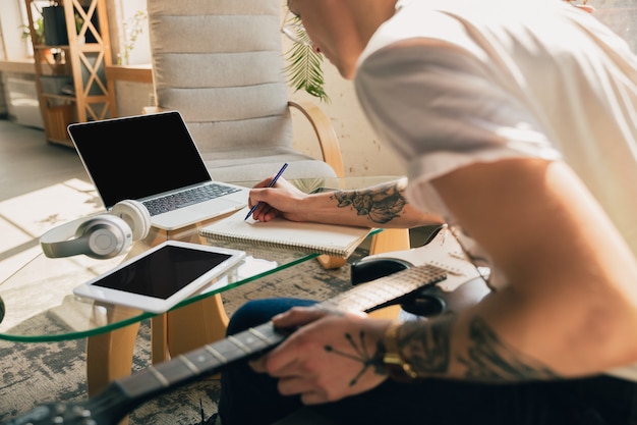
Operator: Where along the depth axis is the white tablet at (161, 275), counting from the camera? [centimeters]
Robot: 121.3
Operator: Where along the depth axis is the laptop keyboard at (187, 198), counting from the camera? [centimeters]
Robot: 161.0
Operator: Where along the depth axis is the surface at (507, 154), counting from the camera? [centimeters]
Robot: 83.0
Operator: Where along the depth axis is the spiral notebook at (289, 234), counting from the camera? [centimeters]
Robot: 133.5
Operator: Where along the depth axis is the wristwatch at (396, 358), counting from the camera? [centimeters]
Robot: 96.3
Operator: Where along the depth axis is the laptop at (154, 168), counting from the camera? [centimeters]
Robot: 164.7
